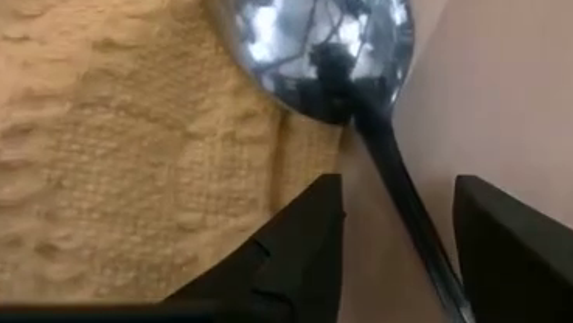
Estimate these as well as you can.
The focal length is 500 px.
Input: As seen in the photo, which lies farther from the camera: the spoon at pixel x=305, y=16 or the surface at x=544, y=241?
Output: spoon at pixel x=305, y=16
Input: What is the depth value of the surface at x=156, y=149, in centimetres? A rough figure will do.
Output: 11
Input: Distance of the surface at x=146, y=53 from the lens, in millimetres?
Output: 107
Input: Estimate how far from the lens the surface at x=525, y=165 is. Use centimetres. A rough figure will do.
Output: 11
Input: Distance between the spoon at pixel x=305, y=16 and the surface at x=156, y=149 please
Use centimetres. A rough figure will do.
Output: 4
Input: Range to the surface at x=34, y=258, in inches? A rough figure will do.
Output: 4
